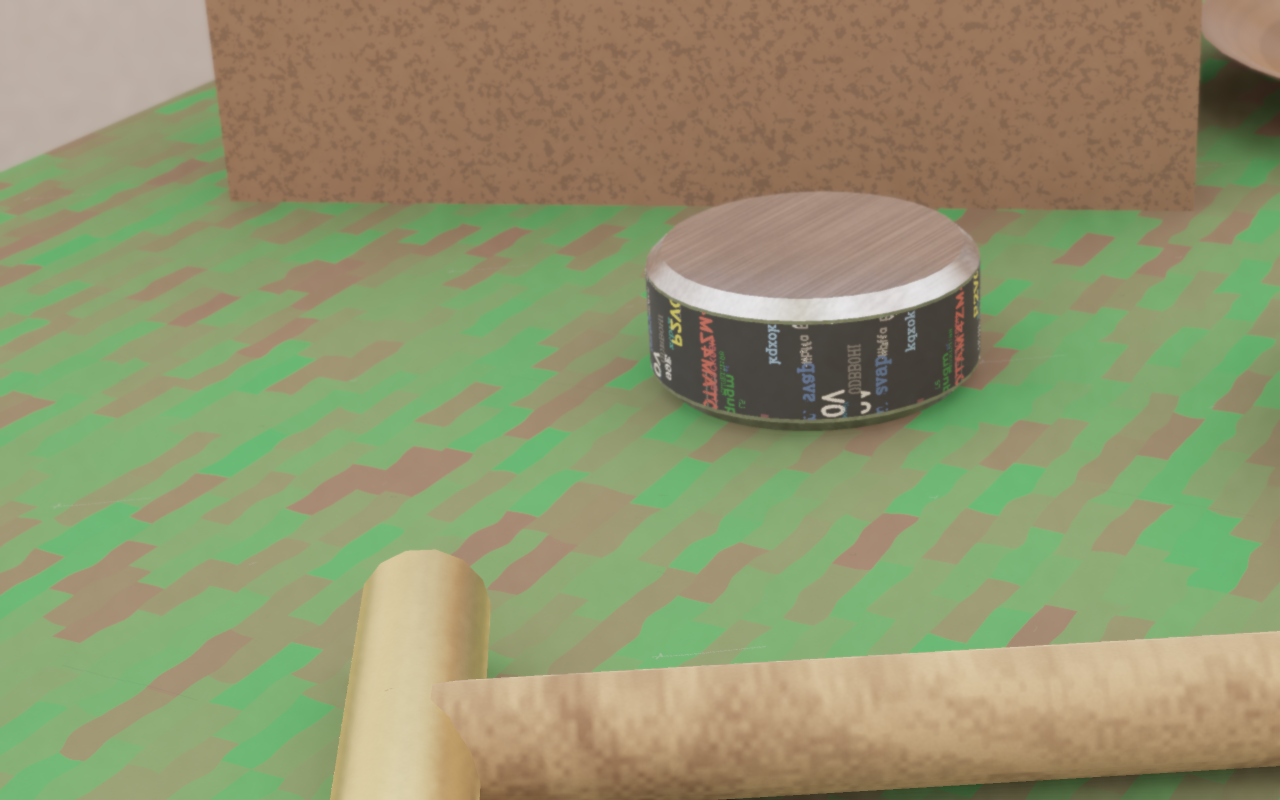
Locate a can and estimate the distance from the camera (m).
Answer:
[814,310], 0.595 m

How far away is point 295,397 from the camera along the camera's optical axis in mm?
646

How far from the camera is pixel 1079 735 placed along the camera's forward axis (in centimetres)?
44.9

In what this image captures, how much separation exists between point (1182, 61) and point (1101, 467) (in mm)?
183

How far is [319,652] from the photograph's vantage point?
52.3 centimetres

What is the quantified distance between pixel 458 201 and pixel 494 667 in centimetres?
29.0

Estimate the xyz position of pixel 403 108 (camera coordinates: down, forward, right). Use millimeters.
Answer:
(-90, 767, -73)

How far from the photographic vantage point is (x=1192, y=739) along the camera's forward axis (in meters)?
0.449

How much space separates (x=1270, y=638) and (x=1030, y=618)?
0.072 metres

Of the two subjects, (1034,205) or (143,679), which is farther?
(1034,205)

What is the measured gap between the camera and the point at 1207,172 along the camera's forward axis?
767 millimetres

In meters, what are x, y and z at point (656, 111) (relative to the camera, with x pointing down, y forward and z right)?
(-0.088, 0.753, 0.005)

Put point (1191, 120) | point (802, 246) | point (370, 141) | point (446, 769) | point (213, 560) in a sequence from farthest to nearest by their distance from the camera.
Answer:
point (370, 141) → point (1191, 120) → point (802, 246) → point (213, 560) → point (446, 769)

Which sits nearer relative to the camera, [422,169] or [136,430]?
[136,430]

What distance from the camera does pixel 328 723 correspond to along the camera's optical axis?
0.496m

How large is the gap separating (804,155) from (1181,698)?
13.03 inches

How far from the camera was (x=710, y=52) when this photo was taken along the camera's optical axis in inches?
29.23

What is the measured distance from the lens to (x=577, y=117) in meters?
0.758
